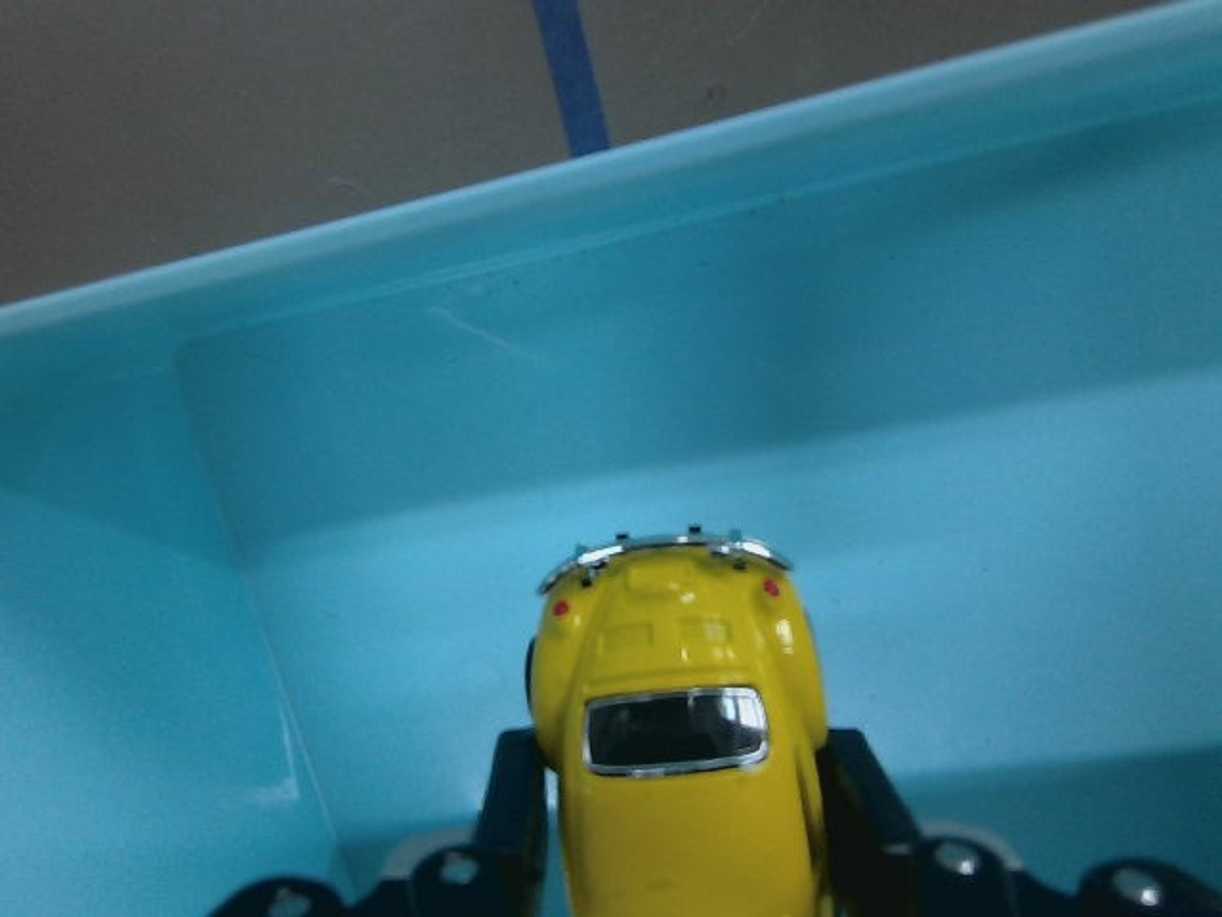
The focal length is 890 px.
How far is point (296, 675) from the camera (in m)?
0.267
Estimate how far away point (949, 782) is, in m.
0.242
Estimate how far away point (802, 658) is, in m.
0.136
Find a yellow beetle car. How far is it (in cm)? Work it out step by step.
Location: (676, 682)
Opposite edges: (534, 729), (826, 720)
Apparent size = sqrt((826 - 534)^2 + (729 - 720)^2) = 292 px
Actual size: about 4.5 cm
Depth = focal length * actual size / apparent size = 890 * 4.5 / 292 = 13.7 cm
